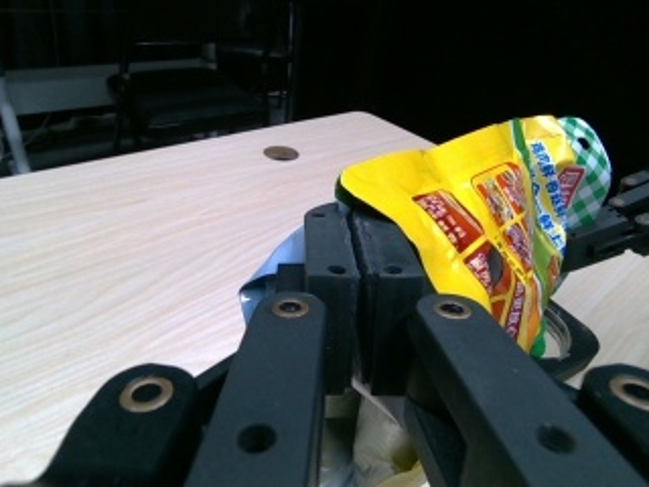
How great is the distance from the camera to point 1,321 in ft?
1.03

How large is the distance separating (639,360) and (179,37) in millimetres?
1157

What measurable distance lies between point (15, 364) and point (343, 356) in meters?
0.30

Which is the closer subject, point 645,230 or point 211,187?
point 645,230

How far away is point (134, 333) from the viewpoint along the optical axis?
1.061 ft

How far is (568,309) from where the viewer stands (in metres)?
0.42

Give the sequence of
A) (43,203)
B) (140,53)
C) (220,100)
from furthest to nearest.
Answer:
(140,53) → (220,100) → (43,203)

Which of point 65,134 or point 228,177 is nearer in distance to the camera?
point 228,177

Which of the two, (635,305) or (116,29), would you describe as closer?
(635,305)

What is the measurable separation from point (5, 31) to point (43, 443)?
1839 mm

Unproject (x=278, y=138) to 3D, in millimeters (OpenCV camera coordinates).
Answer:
(-68, -154, 650)

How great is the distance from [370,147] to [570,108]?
2.497ft

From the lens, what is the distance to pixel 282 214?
1.589 feet

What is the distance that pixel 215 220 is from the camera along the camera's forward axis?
0.46 m

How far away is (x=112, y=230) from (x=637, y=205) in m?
0.42

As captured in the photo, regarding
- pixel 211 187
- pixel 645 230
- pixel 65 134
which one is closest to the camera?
pixel 645 230

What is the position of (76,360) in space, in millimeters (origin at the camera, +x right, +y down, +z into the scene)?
(-171, 80, 299)

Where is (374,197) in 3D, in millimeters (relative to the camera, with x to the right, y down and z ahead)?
(12, -11, 109)

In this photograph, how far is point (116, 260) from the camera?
386mm

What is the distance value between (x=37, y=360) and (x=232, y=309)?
13.8cm

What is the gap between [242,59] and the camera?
1792 millimetres

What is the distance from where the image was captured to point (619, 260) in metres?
0.50

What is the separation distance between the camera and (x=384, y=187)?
11.4cm
